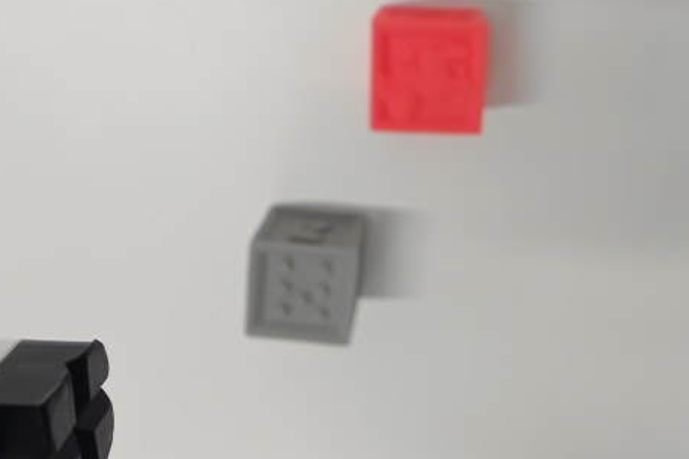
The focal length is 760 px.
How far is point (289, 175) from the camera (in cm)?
42.6
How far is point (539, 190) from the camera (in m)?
0.43
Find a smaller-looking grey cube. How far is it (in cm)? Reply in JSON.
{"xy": [306, 249], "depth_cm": 38.2}
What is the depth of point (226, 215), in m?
0.43
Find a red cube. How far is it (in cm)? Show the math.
Pixel: (431, 50)
Edge pixels: (372, 67), (484, 72)
Span in pixels = √((484 − 372)² + (72 − 67)²) = 112 px
True span ≈ 5.3 cm
Depth = focal length × true span / span in pixels = 760 × 5.3 / 112 = 36.0 cm
